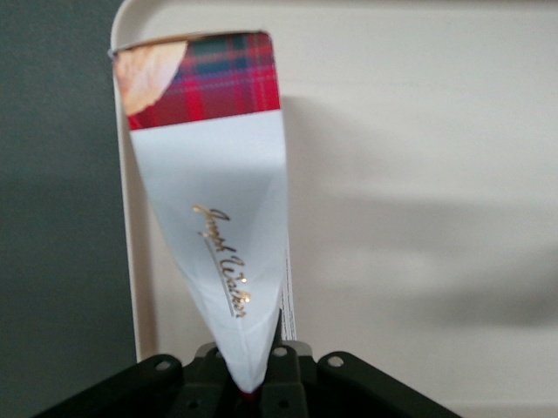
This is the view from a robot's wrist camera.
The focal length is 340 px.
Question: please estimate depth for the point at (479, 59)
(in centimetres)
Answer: 19.1 cm

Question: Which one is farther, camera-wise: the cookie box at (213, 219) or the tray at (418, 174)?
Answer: The tray

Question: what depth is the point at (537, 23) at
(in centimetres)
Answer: 18.8 cm

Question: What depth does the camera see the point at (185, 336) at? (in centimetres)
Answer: 22.2 cm

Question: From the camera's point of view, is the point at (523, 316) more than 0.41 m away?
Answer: No

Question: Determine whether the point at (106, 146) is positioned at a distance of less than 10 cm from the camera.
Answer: No

